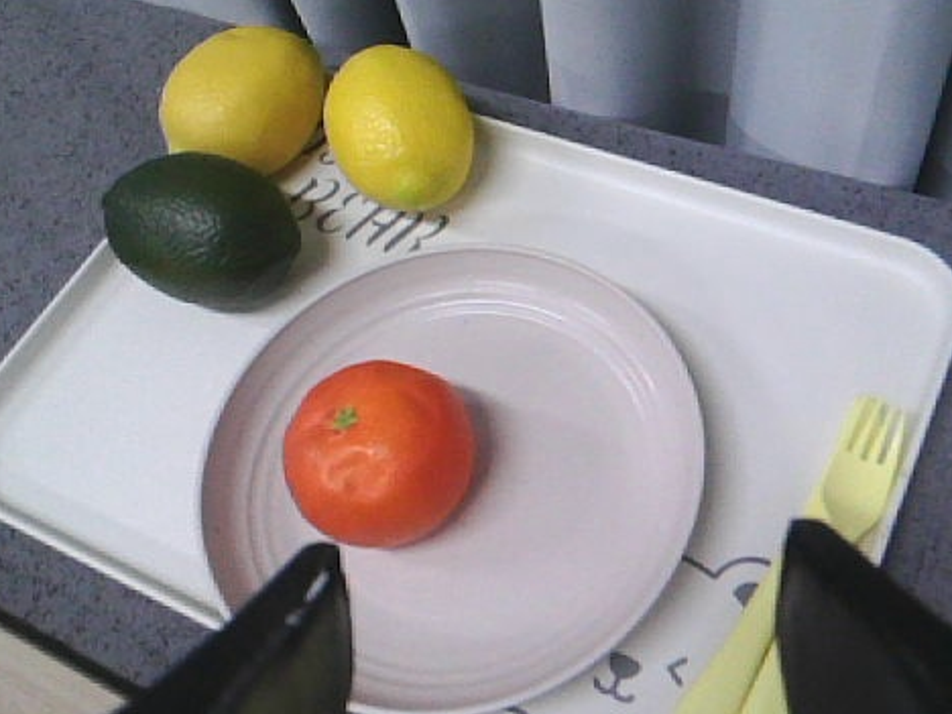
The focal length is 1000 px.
Moving left or right — which one takes the gripper toward the dark green avocado?
left
Picture the camera frozen in place: which way must the tray at <794, 310> move to reach the horizontal centre of the image?
left
To bring the plate at <477, 615> to the dark green avocado, should the robot move it toward the left or the right side of the image?
left
